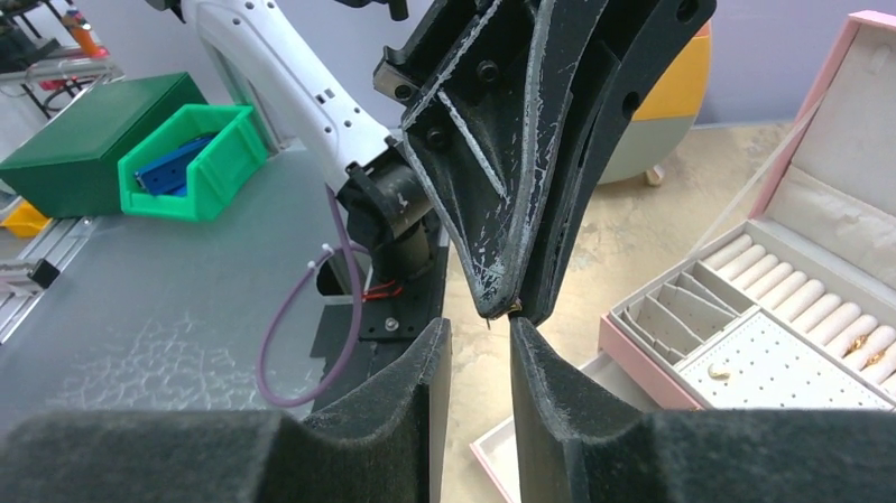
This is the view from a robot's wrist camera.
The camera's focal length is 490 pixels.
How far left or right of the fingertips is the jewelry box located at column 794, row 319?
A. 243 mm right
B. 243 mm left
Answer:
A
Determine if the end effector, advanced 60 mm along its pointing direction, would still be short of the jewelry box located at column 794, row 319.
A. Yes
B. No
Answer:
A
